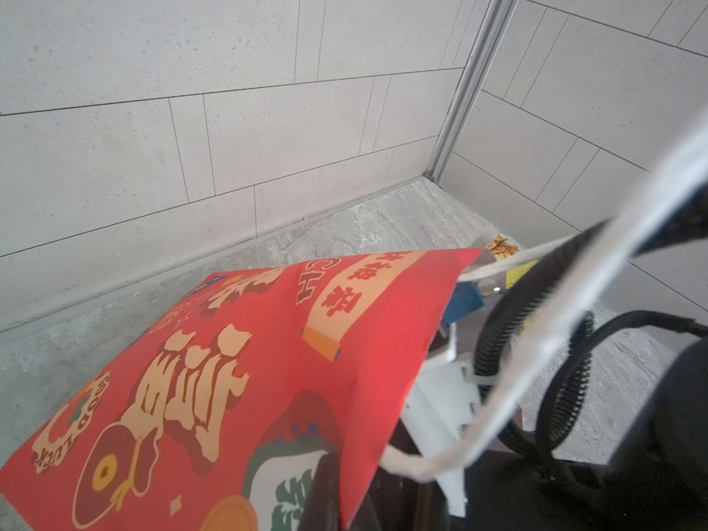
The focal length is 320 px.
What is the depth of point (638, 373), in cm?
46.4
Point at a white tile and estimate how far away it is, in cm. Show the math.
Pixel: (4, 184)
Edge pixels: (13, 115), (37, 244)
Size in pixels = √((37 - 13)² + (244 - 115)²) = 131 px
Real size ≈ 12.2 cm
Distance from the camera = focal length · real size / size in pixels = 320 · 12.2 / 131 = 29.8 cm
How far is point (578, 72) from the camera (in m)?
0.554
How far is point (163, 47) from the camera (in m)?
0.317
